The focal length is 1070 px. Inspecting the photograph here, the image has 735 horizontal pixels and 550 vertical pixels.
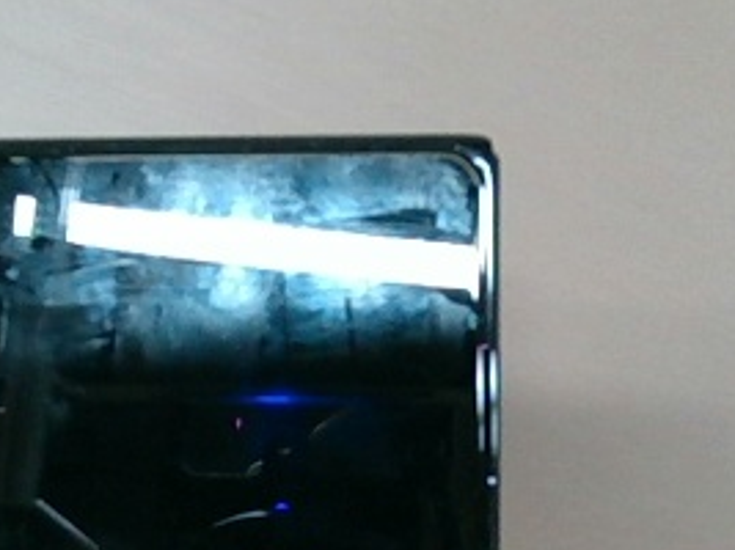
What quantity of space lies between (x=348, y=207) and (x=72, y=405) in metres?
0.04

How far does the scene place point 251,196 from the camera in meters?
0.13

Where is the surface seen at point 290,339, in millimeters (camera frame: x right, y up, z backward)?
(-9, -8, -129)

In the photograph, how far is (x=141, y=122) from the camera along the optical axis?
8.73 inches

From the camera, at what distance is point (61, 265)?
0.422ft

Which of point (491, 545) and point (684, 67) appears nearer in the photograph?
point (491, 545)

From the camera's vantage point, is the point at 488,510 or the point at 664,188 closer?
the point at 488,510

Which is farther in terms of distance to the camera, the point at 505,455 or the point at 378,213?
the point at 505,455

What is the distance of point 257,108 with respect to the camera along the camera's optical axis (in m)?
0.23

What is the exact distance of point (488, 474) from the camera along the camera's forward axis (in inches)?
5.18

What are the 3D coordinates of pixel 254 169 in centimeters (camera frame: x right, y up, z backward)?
(-1.4, 1.2, -12.9)

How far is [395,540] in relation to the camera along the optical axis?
12.9 centimetres

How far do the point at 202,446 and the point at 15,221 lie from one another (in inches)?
1.41

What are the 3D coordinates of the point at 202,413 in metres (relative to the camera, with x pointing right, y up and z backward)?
(-0.020, -0.017, -0.128)

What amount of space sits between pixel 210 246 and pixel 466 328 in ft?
0.11

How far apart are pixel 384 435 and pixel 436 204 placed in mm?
29

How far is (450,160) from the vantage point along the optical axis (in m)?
0.13

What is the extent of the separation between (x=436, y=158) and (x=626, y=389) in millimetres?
128

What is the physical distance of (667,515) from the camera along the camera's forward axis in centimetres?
24.5

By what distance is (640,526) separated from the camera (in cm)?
24.4

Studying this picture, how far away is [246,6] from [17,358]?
118 millimetres
